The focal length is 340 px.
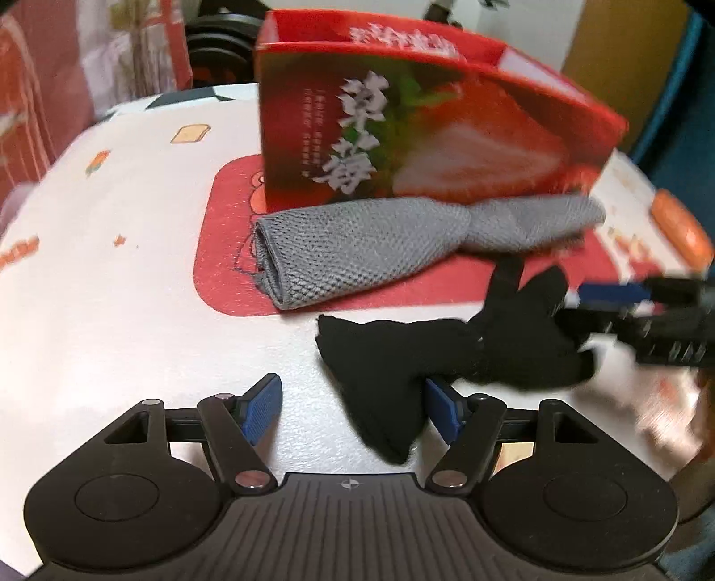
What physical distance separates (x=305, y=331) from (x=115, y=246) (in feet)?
0.545

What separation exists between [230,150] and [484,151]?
0.755 feet

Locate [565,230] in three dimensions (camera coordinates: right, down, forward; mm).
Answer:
(174, -57, 229)

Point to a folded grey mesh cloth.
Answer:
[380, 242]

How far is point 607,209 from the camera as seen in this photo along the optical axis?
1.071 feet

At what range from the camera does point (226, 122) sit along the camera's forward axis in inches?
12.66

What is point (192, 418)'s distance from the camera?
8.9 cm

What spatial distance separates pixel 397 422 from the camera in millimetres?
150

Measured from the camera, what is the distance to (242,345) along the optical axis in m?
0.178

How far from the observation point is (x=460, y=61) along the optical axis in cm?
15.3

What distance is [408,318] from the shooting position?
7.90 inches

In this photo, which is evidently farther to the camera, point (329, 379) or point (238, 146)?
point (238, 146)

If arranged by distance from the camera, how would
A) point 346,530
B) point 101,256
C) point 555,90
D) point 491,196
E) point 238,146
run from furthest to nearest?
point 238,146
point 491,196
point 101,256
point 555,90
point 346,530

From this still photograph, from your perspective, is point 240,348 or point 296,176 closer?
point 240,348

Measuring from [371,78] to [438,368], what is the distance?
0.161 m

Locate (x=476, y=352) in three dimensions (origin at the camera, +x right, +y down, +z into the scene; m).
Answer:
(0.066, 0.027, 0.167)

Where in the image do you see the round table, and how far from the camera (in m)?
(112, 268), 0.194 m

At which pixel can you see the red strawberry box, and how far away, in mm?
(447, 148), 205 mm

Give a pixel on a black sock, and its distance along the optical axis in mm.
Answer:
(402, 358), 163 mm

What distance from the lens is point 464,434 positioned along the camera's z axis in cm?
7.7

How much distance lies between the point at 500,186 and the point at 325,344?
0.190 meters
